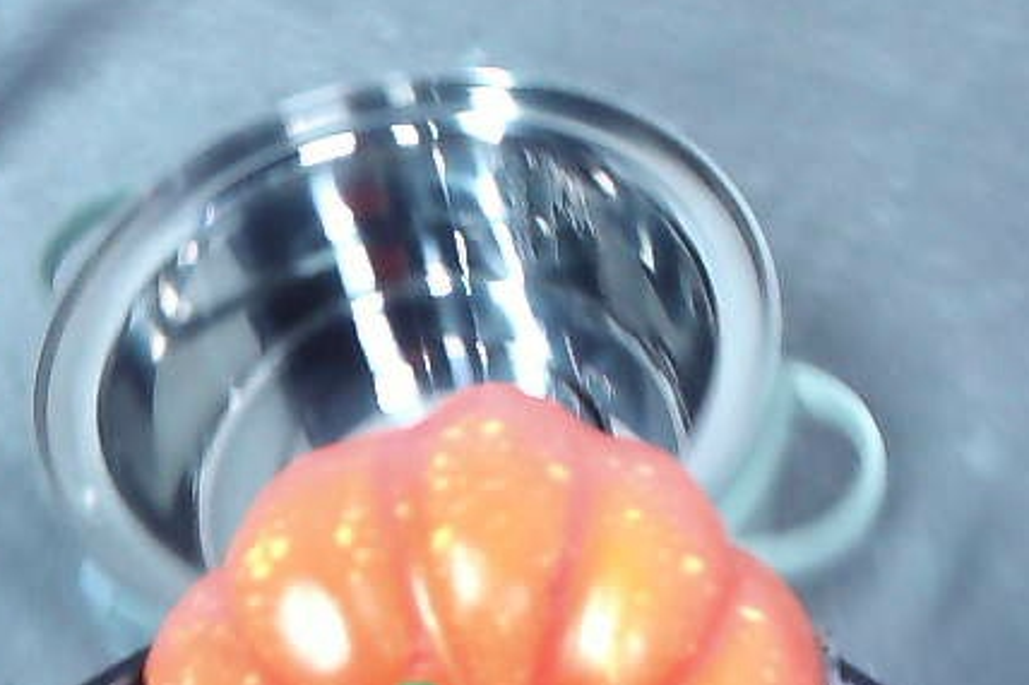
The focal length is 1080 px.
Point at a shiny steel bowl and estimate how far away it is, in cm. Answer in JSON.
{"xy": [395, 243], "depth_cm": 45.1}
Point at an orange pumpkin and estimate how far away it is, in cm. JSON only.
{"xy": [484, 628], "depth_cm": 9.6}
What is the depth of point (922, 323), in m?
0.495
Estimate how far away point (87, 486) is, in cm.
34.2
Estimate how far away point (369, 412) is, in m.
0.477
